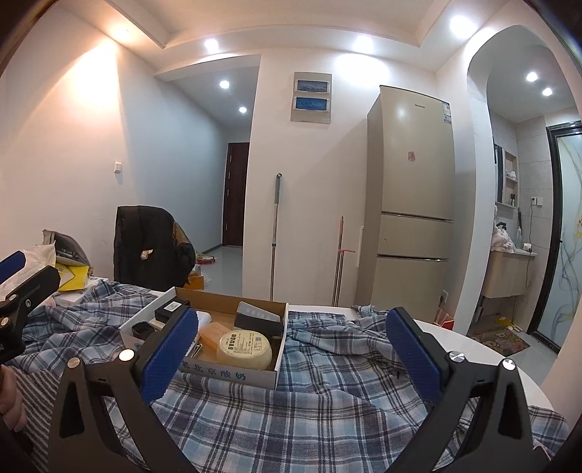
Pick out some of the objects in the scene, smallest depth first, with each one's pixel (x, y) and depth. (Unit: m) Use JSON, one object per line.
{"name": "orange soap bar", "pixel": [210, 335], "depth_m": 0.314}
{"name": "cardboard box", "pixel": [222, 309], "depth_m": 0.407}
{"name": "beige refrigerator", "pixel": [404, 249], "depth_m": 1.199}
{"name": "black jacket", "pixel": [151, 251], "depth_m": 1.310}
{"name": "cardboard box", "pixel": [195, 282], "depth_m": 2.210}
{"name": "brown wooden door", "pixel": [236, 166], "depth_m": 4.263}

